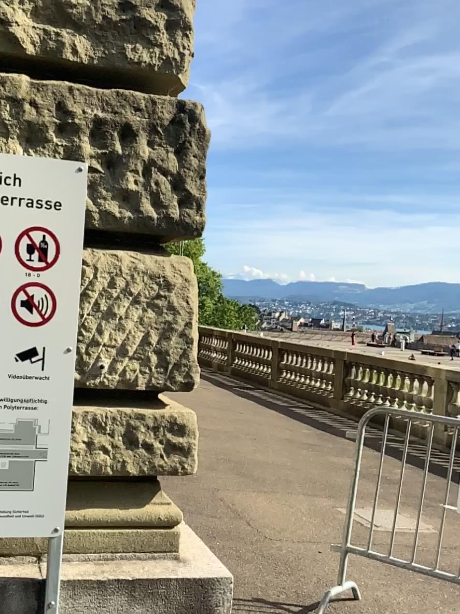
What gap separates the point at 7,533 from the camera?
7.63 feet

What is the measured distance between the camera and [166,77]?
2.63 m

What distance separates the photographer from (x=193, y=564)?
264 cm

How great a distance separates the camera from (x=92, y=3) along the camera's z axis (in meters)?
2.57

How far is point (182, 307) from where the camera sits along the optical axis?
2807mm

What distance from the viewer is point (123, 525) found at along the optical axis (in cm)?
268
